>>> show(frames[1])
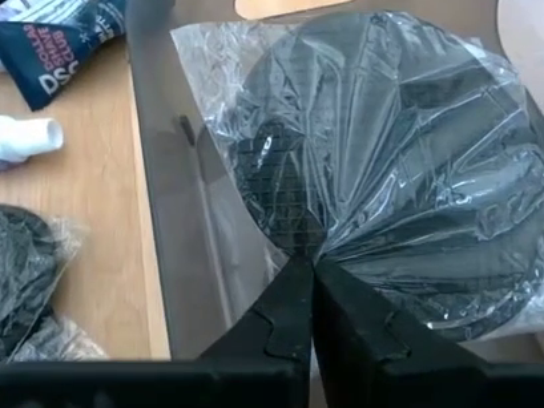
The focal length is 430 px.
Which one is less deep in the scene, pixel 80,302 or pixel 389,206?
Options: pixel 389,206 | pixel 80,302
pixel 389,206
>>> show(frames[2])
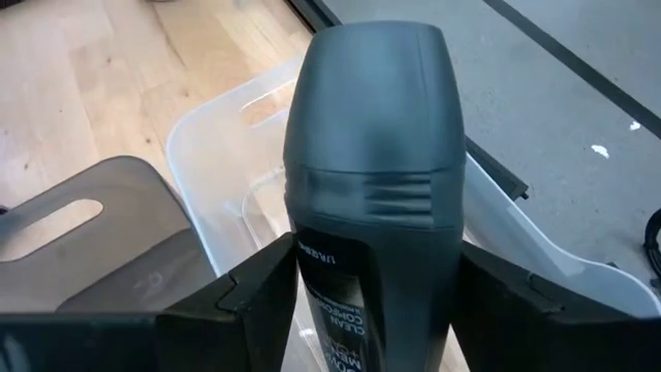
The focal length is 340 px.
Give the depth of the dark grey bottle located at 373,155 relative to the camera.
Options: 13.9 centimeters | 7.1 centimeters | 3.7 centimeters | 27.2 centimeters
7.1 centimeters
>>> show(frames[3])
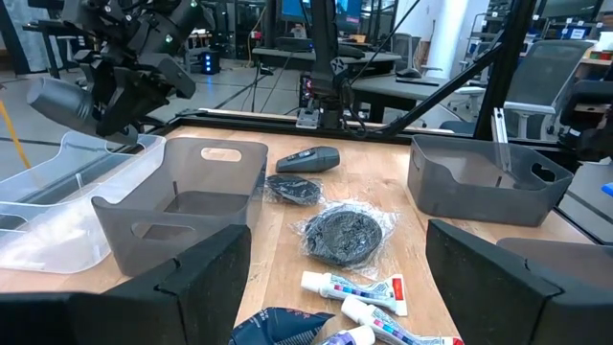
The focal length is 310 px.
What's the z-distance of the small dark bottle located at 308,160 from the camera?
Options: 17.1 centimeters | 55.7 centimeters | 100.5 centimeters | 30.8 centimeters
55.7 centimeters
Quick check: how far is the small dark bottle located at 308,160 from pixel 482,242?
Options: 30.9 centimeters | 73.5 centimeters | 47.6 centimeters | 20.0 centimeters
47.6 centimeters
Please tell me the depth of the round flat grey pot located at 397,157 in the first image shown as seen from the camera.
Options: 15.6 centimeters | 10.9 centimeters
10.9 centimeters
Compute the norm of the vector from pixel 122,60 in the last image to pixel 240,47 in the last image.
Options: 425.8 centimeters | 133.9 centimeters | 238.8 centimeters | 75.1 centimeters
425.8 centimeters
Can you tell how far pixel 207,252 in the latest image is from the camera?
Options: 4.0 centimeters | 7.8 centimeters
7.8 centimeters
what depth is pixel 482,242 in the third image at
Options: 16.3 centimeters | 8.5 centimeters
8.5 centimeters
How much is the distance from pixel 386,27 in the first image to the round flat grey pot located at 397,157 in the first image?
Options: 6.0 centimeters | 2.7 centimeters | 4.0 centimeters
4.0 centimeters
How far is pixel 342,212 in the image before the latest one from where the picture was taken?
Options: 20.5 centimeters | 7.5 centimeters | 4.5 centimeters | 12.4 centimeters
7.5 centimeters
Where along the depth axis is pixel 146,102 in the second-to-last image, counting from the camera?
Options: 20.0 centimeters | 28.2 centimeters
28.2 centimeters
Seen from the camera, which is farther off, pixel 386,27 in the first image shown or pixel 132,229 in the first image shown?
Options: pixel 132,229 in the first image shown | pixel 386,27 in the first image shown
pixel 132,229 in the first image shown
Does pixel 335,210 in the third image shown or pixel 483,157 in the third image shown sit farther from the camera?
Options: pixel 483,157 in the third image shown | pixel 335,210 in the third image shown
pixel 483,157 in the third image shown
